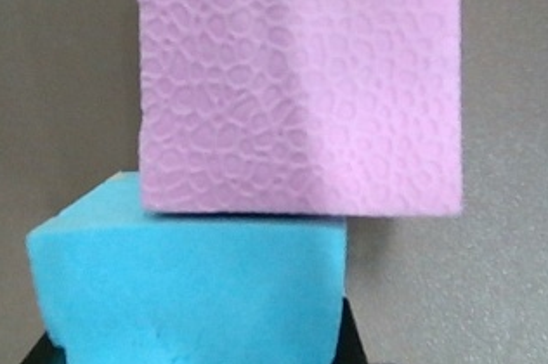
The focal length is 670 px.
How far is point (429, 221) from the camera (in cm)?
17.8
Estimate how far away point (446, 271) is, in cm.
17.8
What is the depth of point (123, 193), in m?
0.148
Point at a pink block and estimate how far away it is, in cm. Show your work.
Pixel: (299, 19)
Edge pixels: (140, 51), (457, 49)
Size in the image = √((457 - 140)² + (51 - 49)²) = 317 px
Real size ≈ 5.7 cm
Distance = focal length · real size / size in the image = 670 · 5.7 / 317 = 12.0 cm
